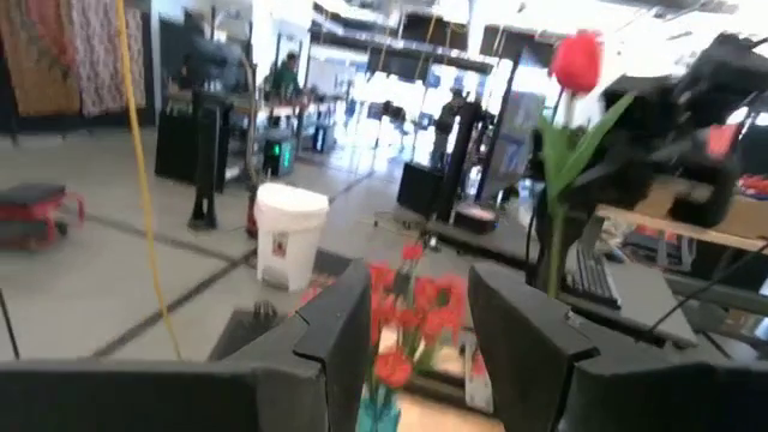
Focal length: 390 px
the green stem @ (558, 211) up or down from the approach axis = down
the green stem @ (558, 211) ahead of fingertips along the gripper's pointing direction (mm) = 238
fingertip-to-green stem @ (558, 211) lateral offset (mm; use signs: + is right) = +144
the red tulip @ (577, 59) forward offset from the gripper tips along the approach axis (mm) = 217
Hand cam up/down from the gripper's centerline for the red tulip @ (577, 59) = up
